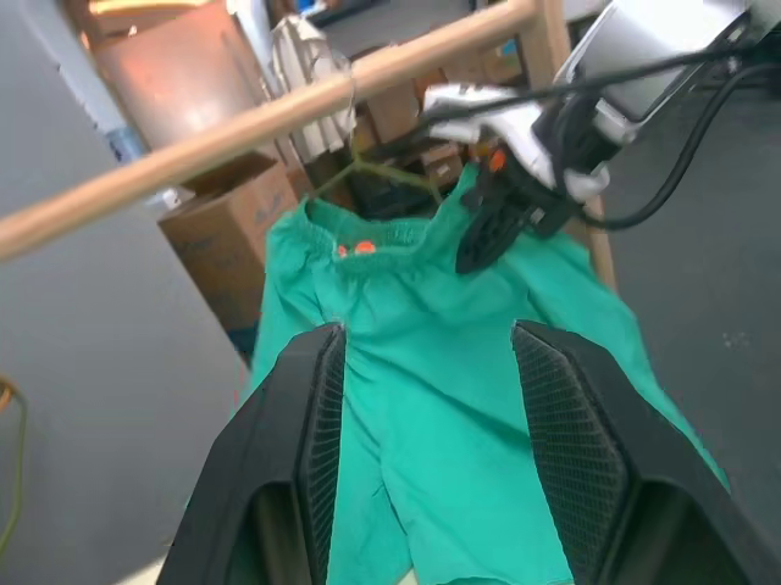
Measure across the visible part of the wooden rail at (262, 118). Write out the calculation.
True span ≈ 2.2 cm
Edges: (258, 107), (272, 139)
Apparent span = √((272 - 258)² + (139 - 107)²) = 35 px
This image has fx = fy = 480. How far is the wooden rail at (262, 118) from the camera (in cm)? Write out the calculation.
Depth = focal length × true span / apparent span = 480 × 2.2 / 35 = 30.2 cm
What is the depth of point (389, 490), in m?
0.33
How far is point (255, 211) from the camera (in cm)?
96.2
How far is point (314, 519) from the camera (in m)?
0.07
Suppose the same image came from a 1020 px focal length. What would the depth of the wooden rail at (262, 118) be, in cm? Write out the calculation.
Depth = focal length × true span / apparent span = 1020 × 2.2 / 35 = 64.1 cm
